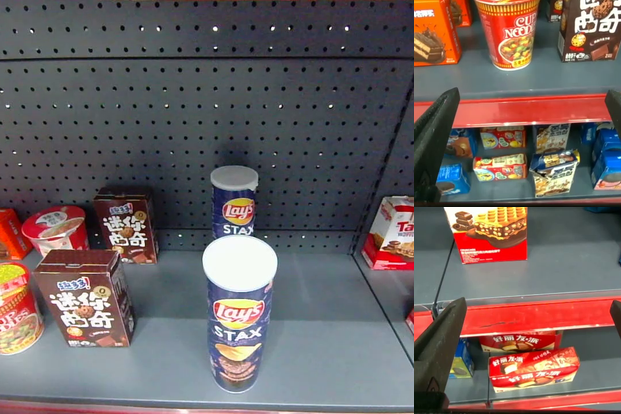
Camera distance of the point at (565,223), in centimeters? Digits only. 36.4
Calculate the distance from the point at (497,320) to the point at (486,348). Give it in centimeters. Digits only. 40.8
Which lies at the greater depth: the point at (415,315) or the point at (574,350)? point at (574,350)
